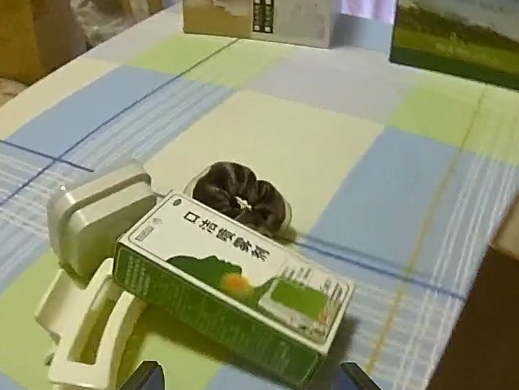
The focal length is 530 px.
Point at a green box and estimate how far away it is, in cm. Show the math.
Location: (220, 277)
Endpoints: (130, 230), (333, 339)
Apparent size = sqrt((333 - 130)^2 + (339 - 230)^2) = 230 px
Physical size ≈ 11.2 cm
Depth = focal length * physical size / apparent size = 530 * 11.2 / 230 = 25.8 cm
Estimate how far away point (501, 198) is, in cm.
37.5
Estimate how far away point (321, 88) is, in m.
0.50
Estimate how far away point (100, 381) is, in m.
0.23
